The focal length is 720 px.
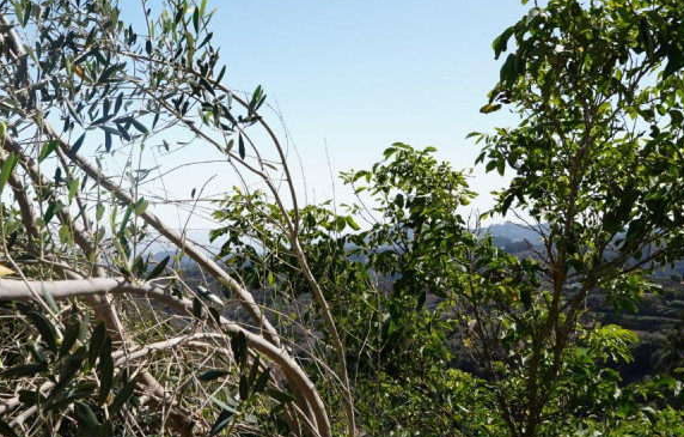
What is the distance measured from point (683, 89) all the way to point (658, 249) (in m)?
0.95

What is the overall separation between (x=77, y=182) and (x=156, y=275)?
1.21 ft

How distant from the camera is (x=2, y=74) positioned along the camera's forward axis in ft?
6.78

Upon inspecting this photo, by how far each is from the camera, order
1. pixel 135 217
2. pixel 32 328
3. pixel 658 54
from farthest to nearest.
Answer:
1. pixel 658 54
2. pixel 32 328
3. pixel 135 217

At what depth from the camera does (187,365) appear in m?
2.19

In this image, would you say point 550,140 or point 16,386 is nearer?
point 16,386

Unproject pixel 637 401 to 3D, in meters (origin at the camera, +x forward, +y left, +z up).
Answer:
(4.68, -1.69, -1.05)

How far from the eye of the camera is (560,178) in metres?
4.30

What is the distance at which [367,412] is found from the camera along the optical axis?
371 centimetres

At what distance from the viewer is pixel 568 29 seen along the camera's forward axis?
392cm

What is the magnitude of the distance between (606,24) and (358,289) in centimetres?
191

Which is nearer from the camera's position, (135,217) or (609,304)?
(135,217)

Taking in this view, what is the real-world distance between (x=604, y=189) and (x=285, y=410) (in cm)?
270

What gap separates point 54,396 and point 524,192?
11.5ft

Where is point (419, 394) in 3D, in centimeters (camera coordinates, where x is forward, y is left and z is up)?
(447, -42, -102)

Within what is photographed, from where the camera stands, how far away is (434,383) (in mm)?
4524

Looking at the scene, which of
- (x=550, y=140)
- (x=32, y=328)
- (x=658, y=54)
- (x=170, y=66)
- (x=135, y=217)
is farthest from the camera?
(x=550, y=140)

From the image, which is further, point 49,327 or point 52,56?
point 52,56

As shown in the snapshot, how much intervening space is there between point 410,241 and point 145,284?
125 inches

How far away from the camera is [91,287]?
5.13ft

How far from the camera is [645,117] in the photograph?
4021 mm

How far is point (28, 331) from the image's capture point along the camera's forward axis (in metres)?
2.20

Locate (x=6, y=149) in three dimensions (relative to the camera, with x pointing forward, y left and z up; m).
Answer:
(2.10, 1.04, 0.21)
